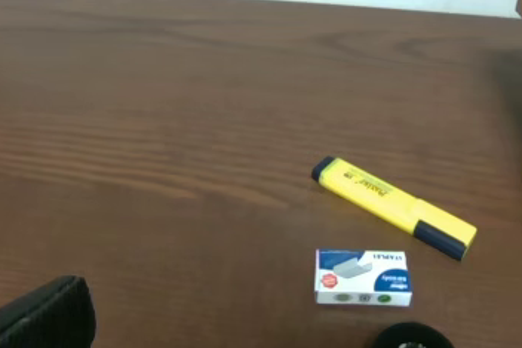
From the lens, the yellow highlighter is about 30.9cm away.
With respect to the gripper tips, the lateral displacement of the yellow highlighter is 6.7cm right.
